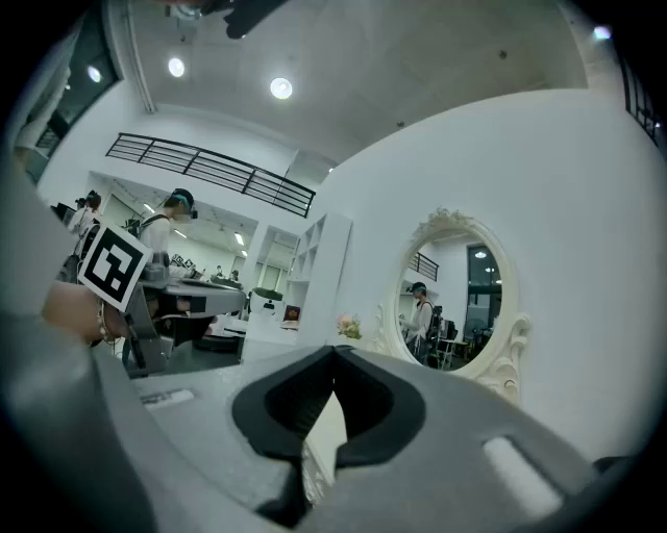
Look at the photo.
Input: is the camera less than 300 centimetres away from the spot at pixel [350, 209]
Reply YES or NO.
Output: YES
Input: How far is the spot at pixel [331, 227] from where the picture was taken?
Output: approx. 133.8 centimetres
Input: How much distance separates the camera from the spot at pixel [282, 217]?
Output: approx. 337.0 centimetres
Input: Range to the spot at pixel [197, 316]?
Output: approx. 13.7 centimetres
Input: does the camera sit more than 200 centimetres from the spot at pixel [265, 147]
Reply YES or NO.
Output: YES
